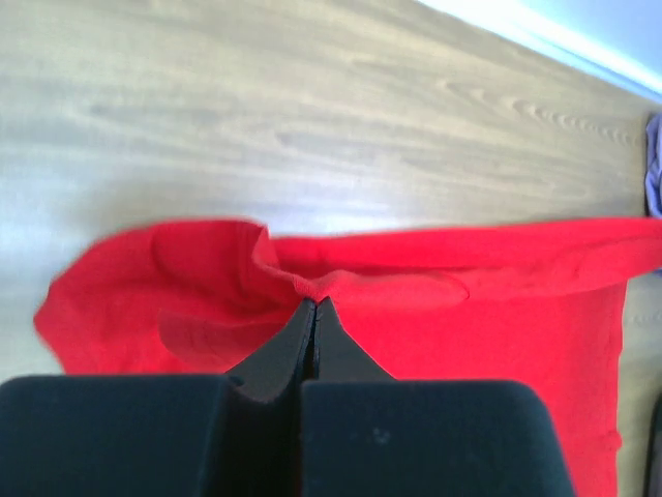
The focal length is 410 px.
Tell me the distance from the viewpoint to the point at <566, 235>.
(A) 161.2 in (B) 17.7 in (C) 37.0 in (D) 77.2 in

B

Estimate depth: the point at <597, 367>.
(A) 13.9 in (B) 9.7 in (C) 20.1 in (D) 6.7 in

C

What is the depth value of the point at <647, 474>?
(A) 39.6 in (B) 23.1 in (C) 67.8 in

B

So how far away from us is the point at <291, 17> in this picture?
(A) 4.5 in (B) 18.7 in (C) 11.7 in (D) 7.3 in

C

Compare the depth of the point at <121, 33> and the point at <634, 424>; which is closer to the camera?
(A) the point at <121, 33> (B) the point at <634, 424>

A

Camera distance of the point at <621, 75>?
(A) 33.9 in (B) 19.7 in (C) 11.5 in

B

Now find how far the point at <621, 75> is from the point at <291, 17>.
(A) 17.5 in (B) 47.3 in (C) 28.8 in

A

